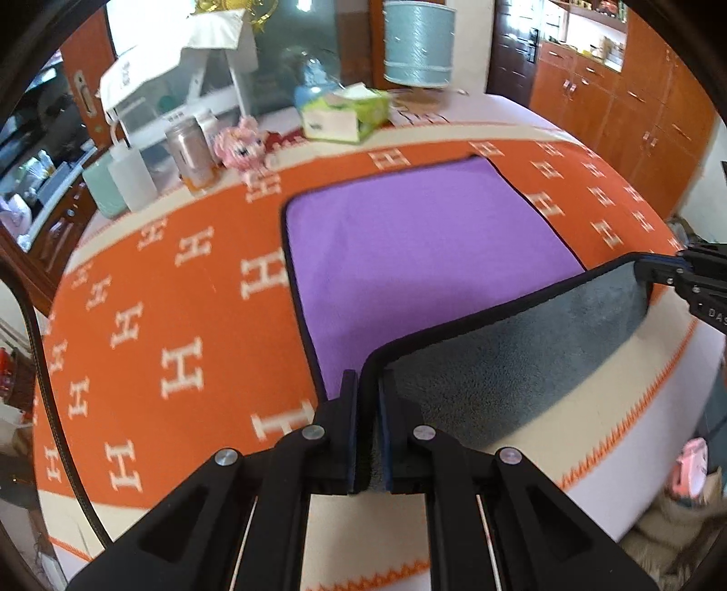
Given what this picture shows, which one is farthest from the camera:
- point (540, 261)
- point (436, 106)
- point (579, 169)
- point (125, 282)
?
point (436, 106)

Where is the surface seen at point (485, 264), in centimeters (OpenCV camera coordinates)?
(11.2, -4.0, 23.4)

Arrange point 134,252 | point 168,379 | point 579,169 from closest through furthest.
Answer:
1. point 168,379
2. point 134,252
3. point 579,169

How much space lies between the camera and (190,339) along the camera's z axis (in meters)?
0.21

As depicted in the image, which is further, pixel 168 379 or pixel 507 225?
pixel 507 225

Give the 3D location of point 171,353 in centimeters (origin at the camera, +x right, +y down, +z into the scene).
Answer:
(-16.9, 4.0, 20.6)

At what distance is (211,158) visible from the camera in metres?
0.31

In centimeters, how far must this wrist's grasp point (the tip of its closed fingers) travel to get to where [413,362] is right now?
3.0

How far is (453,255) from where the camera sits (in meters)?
0.24

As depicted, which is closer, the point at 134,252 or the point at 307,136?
the point at 134,252

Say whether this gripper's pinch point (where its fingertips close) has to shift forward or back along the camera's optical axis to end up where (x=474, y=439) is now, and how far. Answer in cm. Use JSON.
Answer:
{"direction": "forward", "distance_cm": 2.1}

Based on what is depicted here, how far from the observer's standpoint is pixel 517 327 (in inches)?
7.10

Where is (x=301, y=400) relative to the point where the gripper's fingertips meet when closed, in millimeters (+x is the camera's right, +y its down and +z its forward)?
(-41, 29, 54)

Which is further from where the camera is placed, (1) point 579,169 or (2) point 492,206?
(1) point 579,169

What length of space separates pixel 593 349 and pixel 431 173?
268 mm

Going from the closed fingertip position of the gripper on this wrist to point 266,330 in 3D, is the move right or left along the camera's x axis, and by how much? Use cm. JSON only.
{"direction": "left", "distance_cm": 7.5}

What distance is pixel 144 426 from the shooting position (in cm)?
16.9

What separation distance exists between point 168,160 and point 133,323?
0.41 metres

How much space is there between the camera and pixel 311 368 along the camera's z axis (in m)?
0.19

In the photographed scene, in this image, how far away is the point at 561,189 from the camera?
31.3 cm

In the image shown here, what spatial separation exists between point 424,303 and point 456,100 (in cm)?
62.2

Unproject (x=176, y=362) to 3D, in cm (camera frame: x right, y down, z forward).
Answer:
(-16.1, 4.7, 20.1)

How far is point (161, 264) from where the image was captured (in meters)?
0.27

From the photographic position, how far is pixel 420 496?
0.479 feet

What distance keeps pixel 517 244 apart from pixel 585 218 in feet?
0.54

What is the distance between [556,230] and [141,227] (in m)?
0.57

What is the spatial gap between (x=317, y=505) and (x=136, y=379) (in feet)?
0.64
